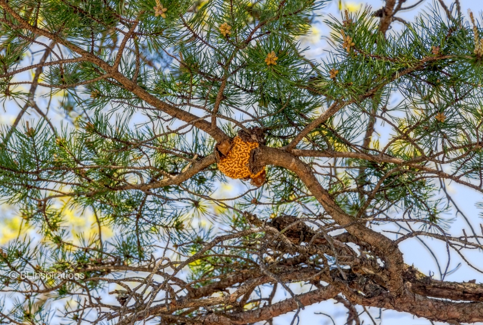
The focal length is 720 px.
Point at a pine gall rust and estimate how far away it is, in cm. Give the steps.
Position in the image: (238, 160)
Edge pixels: (235, 178), (243, 140)
Apparent size = √((243 − 235)² + (178 − 140)²) = 39 px
True size ≈ 4.8 cm
Distance = focal length × true size ÷ apparent size = 720 × 4.8 ÷ 39 = 88.6 cm
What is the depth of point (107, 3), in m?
0.786
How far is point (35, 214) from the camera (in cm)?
114.6
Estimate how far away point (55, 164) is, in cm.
99.7
